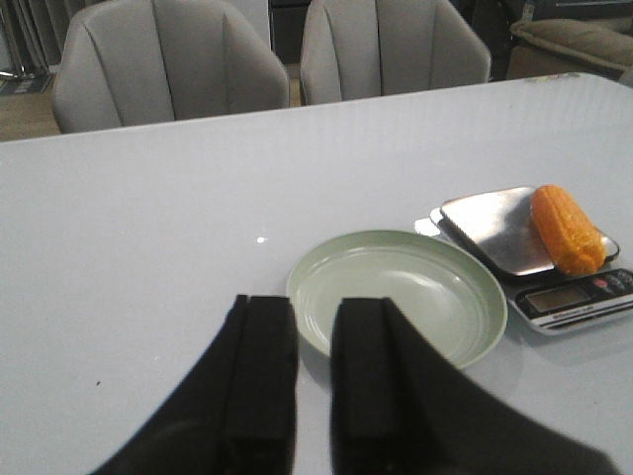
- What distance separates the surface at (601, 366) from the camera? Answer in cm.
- Approx. 40.7 centimeters
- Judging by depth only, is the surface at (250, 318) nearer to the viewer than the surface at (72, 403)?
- Yes
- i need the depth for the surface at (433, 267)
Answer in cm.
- Approx. 50.3 centimeters
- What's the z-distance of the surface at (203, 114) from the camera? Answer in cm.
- Approx. 118.2 centimeters
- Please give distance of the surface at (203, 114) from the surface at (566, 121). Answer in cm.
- Approx. 78.9 centimeters
